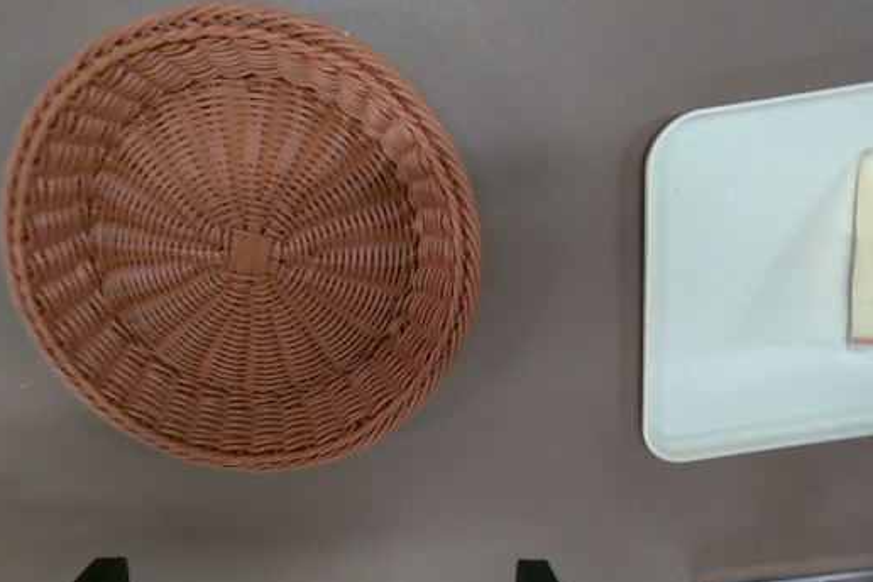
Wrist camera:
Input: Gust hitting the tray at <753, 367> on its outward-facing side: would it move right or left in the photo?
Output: left
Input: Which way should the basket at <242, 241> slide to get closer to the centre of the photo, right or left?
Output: right
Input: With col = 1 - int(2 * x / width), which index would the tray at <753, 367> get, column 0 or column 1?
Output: column 0
